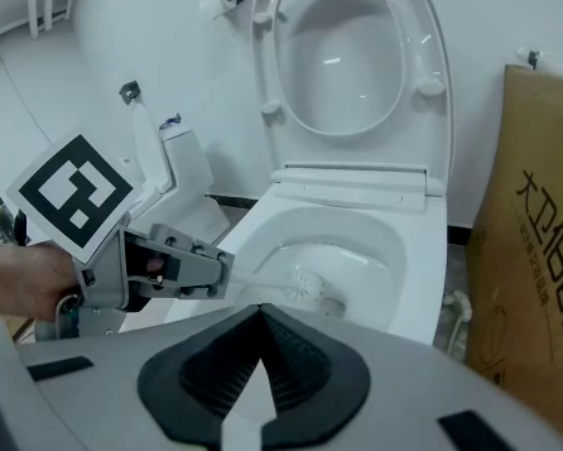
Check whether the point at (284, 76) lies at a greater depth than the point at (112, 125).
1: No 2: Yes
Answer: 1
Check whether the point at (386, 132) lies at a greater depth than the point at (345, 106).
1: No 2: Yes
Answer: 1
Check whether the point at (373, 91) lies at a greater depth than the point at (275, 164).
1: Yes 2: No
Answer: 2
